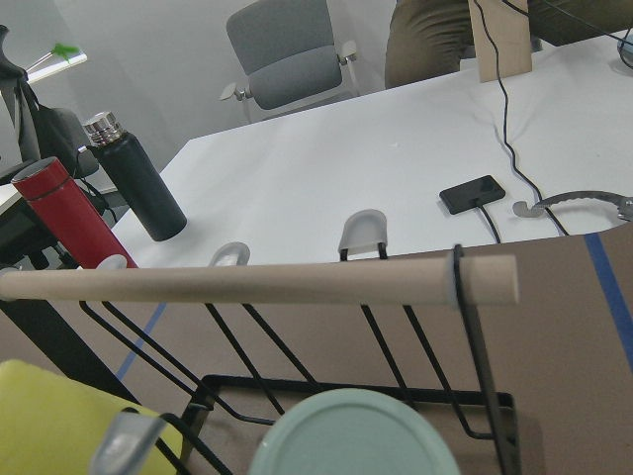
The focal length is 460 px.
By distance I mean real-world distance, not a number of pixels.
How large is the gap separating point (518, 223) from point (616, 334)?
0.925 ft

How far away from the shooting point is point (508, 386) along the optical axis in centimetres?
28.9

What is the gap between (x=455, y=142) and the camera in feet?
2.474

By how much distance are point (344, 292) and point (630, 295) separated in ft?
0.844

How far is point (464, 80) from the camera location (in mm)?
932

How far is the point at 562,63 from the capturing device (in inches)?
33.22

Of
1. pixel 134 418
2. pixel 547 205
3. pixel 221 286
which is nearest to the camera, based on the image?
pixel 134 418

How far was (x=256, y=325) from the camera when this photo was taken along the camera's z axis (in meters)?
0.413

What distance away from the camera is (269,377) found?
0.362 meters

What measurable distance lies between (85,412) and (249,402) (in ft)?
0.554

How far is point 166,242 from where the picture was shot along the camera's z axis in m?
0.811

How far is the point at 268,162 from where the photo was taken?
936mm

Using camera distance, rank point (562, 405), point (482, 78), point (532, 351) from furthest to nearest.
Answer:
point (482, 78), point (532, 351), point (562, 405)

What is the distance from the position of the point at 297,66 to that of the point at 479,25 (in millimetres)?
1284

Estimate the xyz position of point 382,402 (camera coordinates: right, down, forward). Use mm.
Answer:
(19, 47, 133)

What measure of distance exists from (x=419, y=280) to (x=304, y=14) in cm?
202.9

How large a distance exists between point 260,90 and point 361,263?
202.6 cm

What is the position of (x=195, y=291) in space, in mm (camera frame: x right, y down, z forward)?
(-49, 21, 186)

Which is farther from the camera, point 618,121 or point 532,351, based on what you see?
point 618,121

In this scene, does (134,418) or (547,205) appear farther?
(547,205)

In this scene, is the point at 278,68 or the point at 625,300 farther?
the point at 278,68

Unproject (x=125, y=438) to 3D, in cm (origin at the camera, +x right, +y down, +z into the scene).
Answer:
(-6.4, 6.7, 15.3)

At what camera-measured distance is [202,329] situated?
434 millimetres
